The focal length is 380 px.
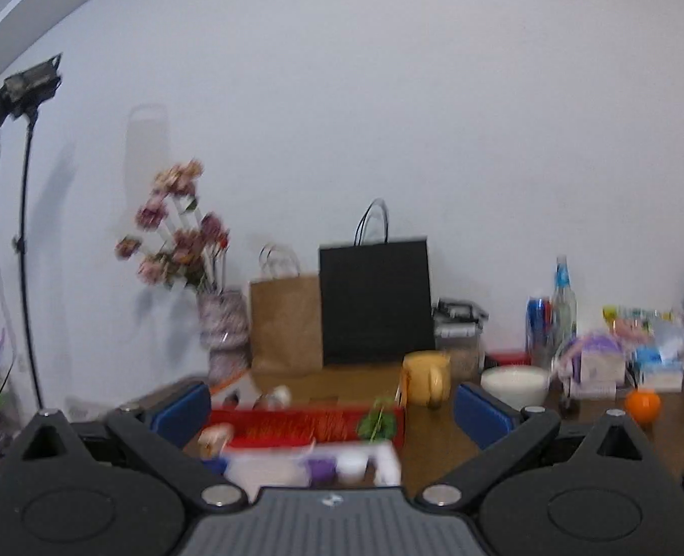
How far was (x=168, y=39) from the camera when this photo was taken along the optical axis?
1.099 meters

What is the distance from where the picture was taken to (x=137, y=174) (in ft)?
3.683

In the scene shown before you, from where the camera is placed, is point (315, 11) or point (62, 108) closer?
point (315, 11)

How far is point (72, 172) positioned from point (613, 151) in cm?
190.3

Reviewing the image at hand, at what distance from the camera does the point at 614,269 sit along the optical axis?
0.816 meters

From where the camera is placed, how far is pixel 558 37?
2.694 feet

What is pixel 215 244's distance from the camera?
86.0 cm

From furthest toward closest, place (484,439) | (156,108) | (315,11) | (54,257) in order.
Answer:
(54,257)
(156,108)
(315,11)
(484,439)

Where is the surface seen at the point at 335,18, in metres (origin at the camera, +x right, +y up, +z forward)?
(-0.014, 0.809, 0.965)

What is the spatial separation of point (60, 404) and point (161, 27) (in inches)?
64.94

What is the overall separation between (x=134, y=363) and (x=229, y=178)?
2.339 ft

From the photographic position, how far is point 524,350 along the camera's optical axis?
87.5cm

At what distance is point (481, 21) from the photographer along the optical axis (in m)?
0.872

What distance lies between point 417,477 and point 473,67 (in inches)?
39.37

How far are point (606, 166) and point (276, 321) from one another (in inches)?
39.35

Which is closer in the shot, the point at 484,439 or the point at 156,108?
the point at 484,439

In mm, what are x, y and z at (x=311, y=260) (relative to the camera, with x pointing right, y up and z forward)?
(-80, 45, 993)

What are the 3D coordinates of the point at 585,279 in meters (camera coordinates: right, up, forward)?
(0.639, 0.005, 0.837)

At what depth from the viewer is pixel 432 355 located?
2.510 feet

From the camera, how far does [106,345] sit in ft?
3.836

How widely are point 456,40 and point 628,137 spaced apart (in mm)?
573

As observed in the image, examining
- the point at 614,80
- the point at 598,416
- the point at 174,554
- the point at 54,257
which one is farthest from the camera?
the point at 54,257

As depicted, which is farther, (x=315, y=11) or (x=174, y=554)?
(x=315, y=11)
